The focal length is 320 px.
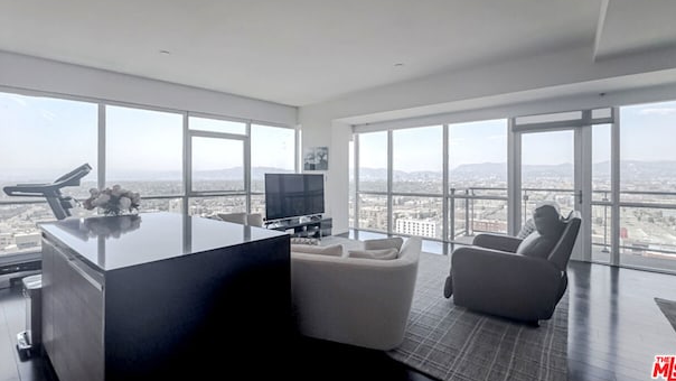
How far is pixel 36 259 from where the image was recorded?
3.97 metres

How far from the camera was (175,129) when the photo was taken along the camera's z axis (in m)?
5.32

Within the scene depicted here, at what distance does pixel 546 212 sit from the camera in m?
2.82

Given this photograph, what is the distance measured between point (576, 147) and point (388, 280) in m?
4.24

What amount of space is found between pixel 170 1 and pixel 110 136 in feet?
9.15

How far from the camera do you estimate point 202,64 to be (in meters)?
4.28

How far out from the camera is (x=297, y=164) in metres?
7.18

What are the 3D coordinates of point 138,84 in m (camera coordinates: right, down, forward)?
(-2.98, -1.58, 4.80)

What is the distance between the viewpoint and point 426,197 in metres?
6.29

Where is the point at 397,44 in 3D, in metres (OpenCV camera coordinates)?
(0.68, -1.67, 3.65)

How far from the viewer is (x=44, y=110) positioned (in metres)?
4.16

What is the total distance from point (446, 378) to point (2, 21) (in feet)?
16.2

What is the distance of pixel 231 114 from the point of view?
592cm

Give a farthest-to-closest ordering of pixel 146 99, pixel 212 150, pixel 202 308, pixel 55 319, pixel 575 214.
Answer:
pixel 212 150
pixel 146 99
pixel 575 214
pixel 55 319
pixel 202 308

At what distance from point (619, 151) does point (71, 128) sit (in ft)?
24.6

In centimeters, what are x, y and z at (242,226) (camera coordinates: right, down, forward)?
(-61, 23, 204)

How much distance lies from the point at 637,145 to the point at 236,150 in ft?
20.5

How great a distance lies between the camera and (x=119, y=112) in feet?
15.5

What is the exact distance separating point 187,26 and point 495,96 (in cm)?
398

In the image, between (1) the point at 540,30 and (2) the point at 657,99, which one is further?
(2) the point at 657,99

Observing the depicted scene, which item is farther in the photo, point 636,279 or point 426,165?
point 426,165

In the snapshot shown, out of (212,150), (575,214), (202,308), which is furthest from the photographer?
(212,150)

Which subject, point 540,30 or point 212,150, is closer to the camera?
point 540,30
